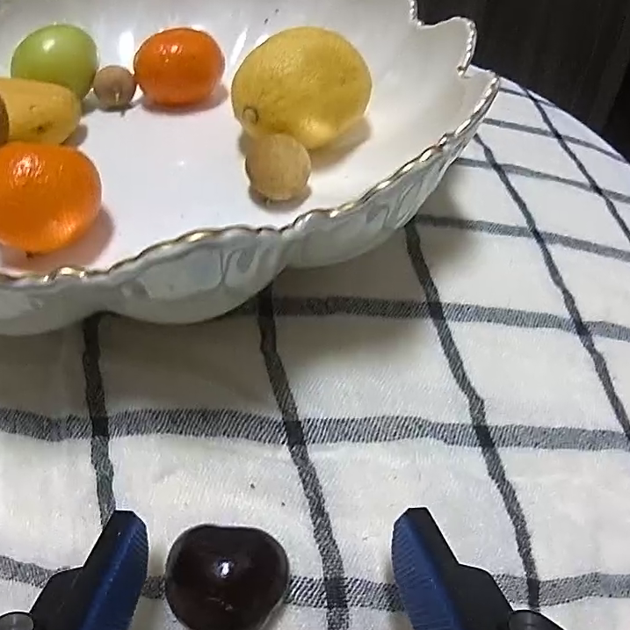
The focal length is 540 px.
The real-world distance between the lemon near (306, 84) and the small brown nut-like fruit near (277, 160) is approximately 3.5cm.
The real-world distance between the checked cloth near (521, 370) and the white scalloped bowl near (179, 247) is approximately 12.9cm.
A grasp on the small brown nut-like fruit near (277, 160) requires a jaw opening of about 2.5cm.
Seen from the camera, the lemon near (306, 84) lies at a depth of 18.9cm.
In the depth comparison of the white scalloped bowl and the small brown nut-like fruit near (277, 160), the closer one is the white scalloped bowl.
